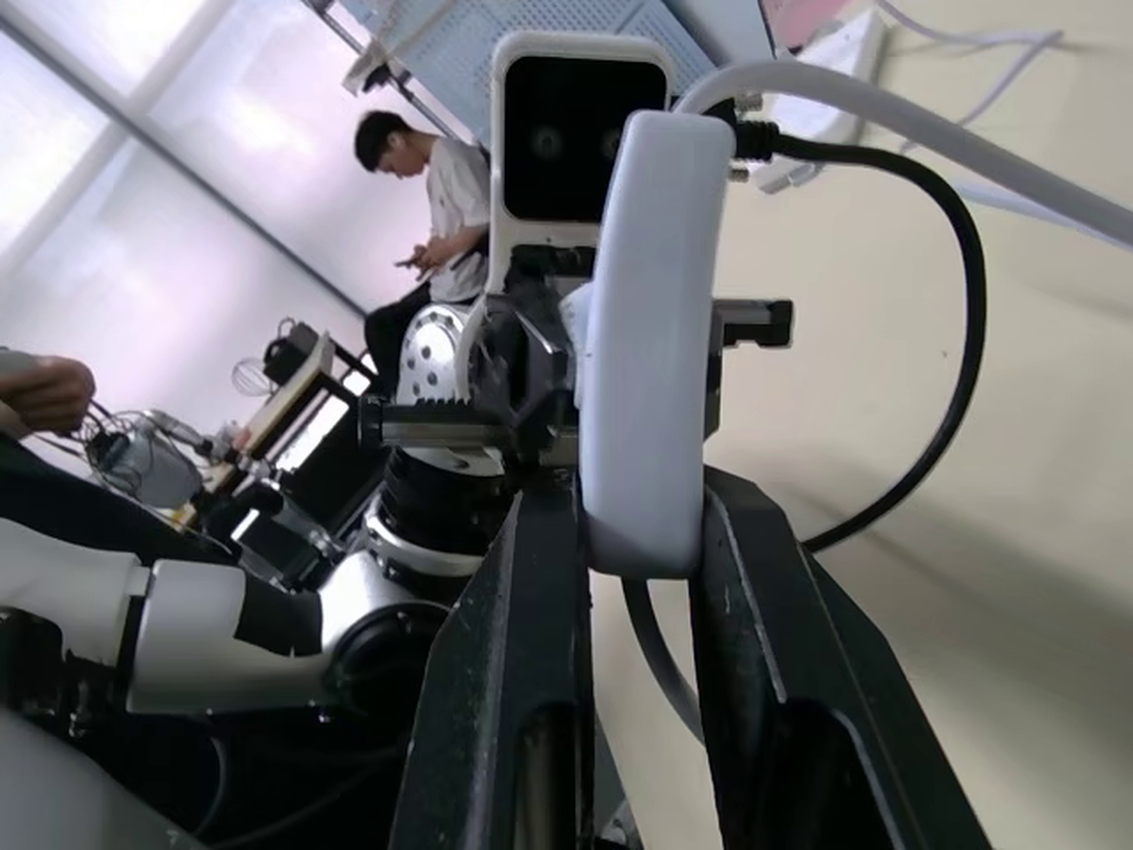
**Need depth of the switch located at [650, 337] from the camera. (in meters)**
0.080 meters

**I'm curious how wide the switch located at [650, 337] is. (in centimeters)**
1.4 centimeters

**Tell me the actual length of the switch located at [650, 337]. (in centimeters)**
5.6 centimeters

